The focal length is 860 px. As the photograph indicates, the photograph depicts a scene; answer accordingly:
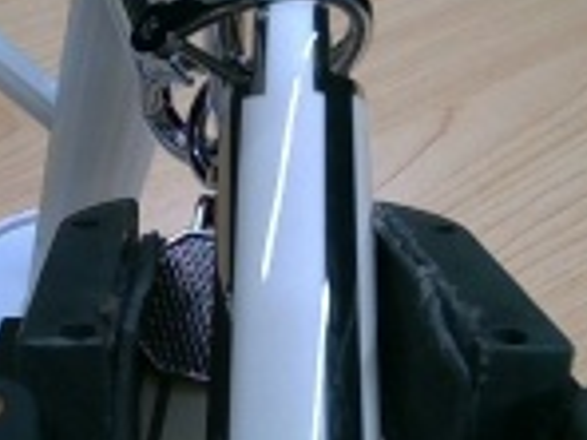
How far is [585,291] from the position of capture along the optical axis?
0.912ft

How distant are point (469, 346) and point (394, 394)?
0.053 ft

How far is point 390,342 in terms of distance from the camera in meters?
0.095

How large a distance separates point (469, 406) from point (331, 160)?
0.092ft

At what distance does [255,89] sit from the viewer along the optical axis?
0.093 m

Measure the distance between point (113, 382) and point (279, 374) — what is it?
1.5 centimetres

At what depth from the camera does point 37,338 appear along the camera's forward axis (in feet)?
0.242

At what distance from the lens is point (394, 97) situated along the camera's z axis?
12.02 inches

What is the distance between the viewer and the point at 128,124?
14.4cm

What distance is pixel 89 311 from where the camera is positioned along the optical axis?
79 millimetres

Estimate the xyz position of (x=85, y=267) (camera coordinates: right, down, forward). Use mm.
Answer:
(-22, 5, 88)

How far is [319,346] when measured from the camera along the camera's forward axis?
0.266 ft

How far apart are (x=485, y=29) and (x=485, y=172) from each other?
0.073m

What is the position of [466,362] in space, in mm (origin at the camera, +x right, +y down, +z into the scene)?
(15, 13, 80)

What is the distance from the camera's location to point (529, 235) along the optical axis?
11.23 inches

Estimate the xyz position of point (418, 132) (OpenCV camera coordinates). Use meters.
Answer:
(0.041, -0.029, 0.298)
